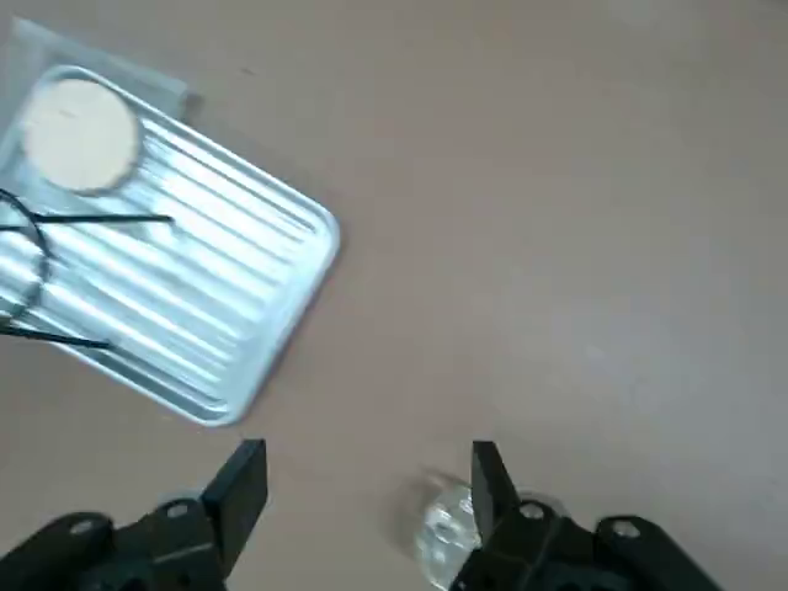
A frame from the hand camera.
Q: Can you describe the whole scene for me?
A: A shiny metal tray with a pale round disc and a black wire object on it sits on a plain brownish surface, with a translucent sheet or bag near its corner. Two black gripper fingers reach in from the bottom, and a clear, shiny object is partly hidden behind the right one.
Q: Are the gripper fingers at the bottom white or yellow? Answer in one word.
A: Black
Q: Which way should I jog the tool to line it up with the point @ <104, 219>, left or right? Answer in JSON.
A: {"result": "left"}
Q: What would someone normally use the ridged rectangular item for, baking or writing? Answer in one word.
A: Baking
